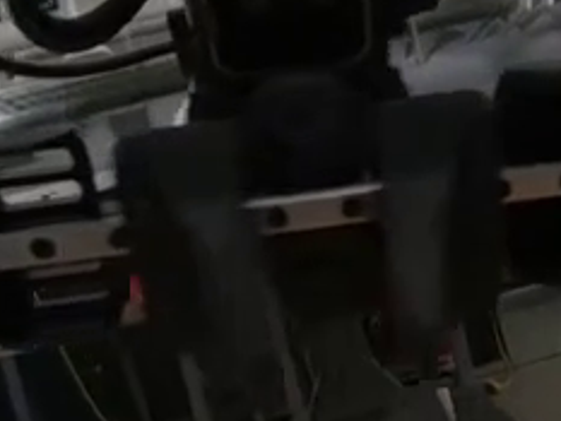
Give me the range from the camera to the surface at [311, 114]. about 211 mm
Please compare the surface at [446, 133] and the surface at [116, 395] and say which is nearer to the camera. the surface at [446, 133]
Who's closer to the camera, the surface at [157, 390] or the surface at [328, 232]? the surface at [328, 232]
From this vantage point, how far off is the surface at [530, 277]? about 218 mm
